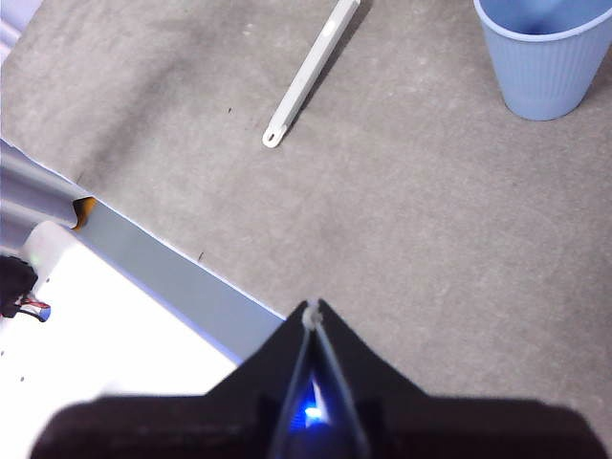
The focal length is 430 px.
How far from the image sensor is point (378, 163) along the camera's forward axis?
1.193 feet

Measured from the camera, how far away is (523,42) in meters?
0.230

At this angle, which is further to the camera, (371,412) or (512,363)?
(512,363)

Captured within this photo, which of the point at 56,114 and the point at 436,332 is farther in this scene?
the point at 56,114

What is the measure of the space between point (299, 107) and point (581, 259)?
0.878ft

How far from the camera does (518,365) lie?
279 millimetres

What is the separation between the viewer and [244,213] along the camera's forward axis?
40.5 cm

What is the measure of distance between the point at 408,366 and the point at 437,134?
0.182 meters

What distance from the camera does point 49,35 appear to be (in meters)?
0.660

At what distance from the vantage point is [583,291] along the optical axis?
276mm

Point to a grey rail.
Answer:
(163, 273)

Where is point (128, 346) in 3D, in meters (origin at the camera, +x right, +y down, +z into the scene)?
(-0.176, 0.113, 0.412)

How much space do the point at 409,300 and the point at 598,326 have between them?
4.60 inches

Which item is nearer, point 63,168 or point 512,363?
point 512,363

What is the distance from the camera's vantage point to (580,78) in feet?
0.847

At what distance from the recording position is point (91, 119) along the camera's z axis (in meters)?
0.549

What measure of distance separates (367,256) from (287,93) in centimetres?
17.7

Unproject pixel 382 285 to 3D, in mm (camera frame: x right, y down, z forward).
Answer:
(53, 44, 330)
